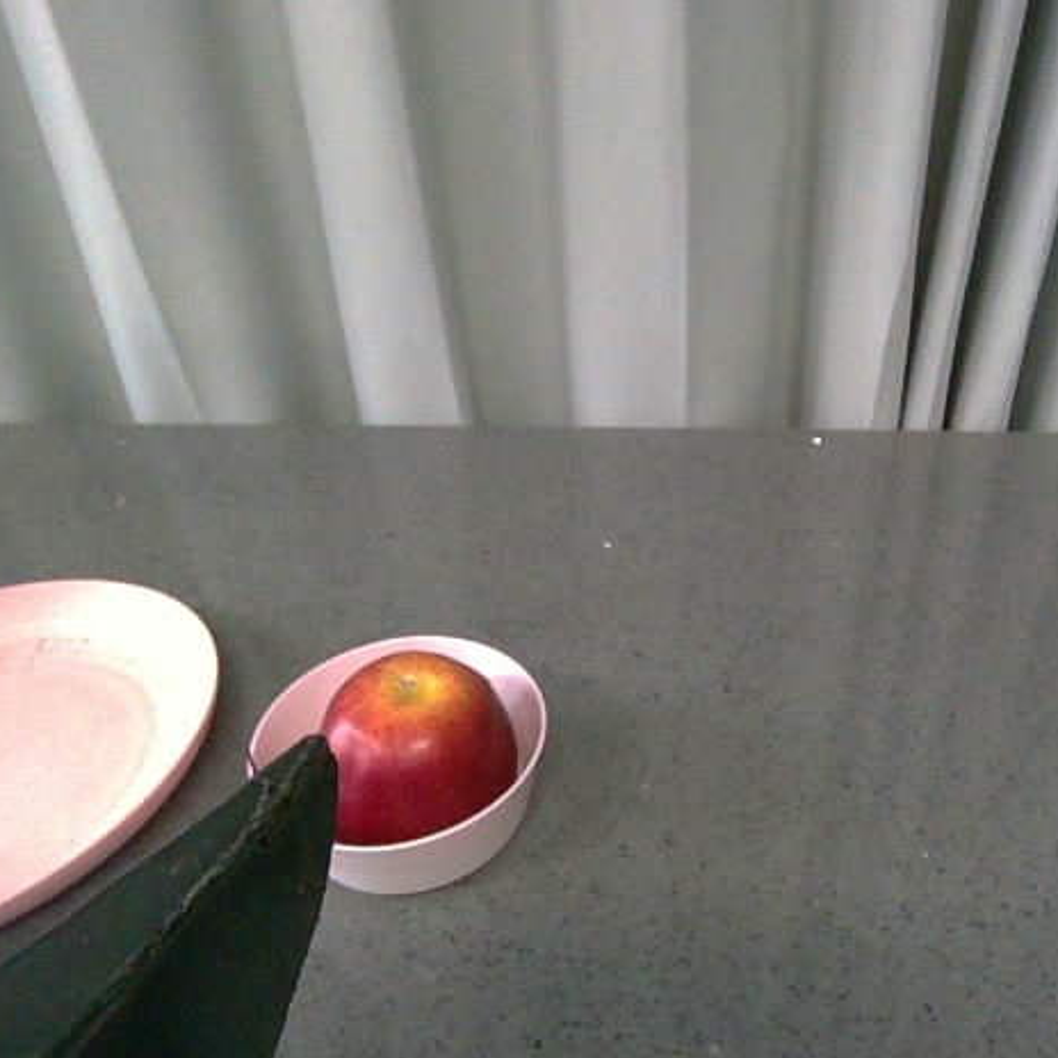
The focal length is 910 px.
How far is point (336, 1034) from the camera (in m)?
0.309
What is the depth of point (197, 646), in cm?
46.1
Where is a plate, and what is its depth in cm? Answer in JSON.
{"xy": [60, 696], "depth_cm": 44.6}
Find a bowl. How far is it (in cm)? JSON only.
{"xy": [420, 865], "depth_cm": 34.7}
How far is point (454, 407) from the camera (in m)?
0.715
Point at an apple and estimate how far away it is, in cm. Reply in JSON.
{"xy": [416, 728], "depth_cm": 33.5}
